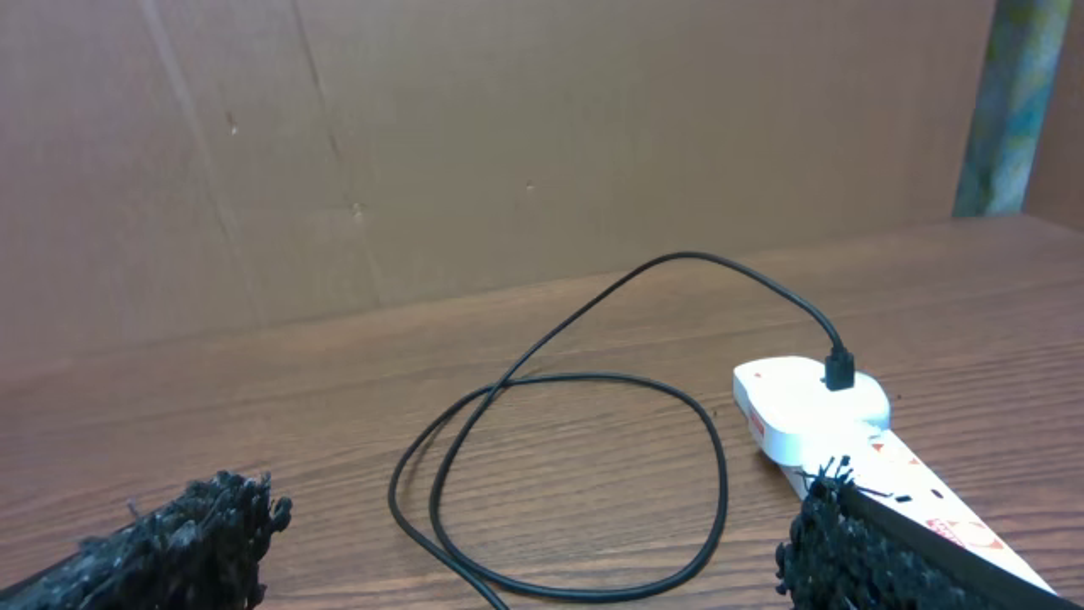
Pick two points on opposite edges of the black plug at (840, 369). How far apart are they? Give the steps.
Actual size ≈ 2.4 cm
Endpoints: (840, 346), (840, 388)
Apparent size = 388 - 346 = 42 px
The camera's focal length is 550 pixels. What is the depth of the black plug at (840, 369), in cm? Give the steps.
Depth = focal length * actual size / apparent size = 550 * 2.4 / 42 = 31.4 cm
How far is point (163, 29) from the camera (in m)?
0.53
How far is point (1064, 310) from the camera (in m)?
0.42
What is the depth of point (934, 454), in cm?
32.2
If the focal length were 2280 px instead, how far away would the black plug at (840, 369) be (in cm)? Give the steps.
Depth = focal length * actual size / apparent size = 2280 * 2.4 / 42 = 130.3 cm
